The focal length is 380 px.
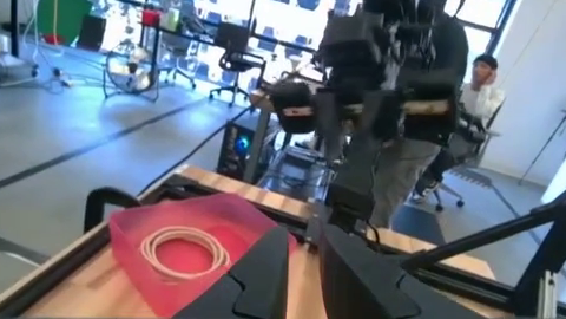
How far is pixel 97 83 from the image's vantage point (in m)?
4.414

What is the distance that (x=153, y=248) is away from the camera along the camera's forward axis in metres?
0.600

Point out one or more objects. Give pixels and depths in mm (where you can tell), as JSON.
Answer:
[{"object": "pink bin", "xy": [162, 281]}, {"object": "seated person", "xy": [480, 80], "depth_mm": 3178}]

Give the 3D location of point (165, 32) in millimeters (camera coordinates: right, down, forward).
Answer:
(-1363, -1467, 4453)

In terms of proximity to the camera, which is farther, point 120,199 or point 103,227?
point 120,199

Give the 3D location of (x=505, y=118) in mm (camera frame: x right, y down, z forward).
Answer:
(2536, -461, 4451)

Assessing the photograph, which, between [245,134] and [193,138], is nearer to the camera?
[245,134]

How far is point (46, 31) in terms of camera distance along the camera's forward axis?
14.422ft

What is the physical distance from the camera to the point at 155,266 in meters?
0.554

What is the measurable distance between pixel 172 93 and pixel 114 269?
15.224 ft

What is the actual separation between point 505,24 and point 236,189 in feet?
14.591

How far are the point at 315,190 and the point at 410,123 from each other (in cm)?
235.7

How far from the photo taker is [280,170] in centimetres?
288.5

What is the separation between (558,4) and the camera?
400.7cm

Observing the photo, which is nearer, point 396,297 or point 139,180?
point 396,297

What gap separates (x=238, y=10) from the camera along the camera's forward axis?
4553 millimetres

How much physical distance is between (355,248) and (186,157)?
322.2 centimetres

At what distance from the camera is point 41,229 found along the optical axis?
75.17 inches
